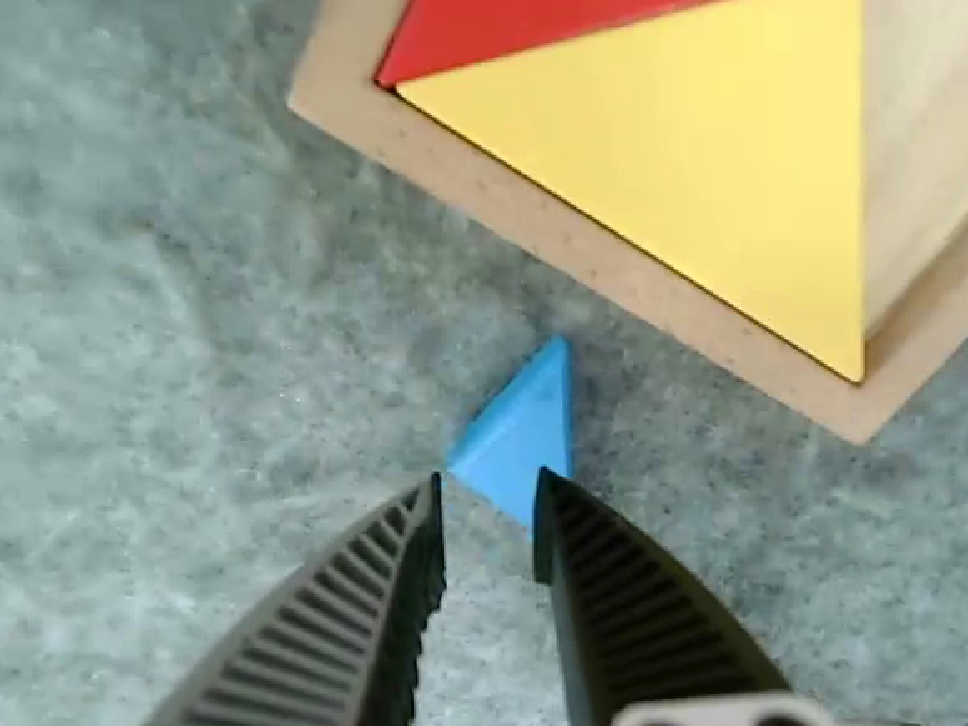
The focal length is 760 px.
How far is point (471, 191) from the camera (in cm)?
11.8
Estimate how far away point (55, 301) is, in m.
0.14
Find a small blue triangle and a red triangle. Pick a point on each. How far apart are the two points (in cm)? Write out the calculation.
Small blue triangle: pixel (521, 434), depth: about 14.2 cm
Red triangle: pixel (444, 34), depth: about 10.6 cm
Difference across the image: about 5.9 cm
Depth difference = 14.2 - 10.6 = 3.6 cm
Total distance = sqrt(difference across the image^2 + depth difference^2) = sqrt(5.9^2 + 3.6^2) = 6.9 cm
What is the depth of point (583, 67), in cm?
10.9
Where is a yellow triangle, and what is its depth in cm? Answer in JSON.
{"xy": [700, 129], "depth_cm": 11.4}
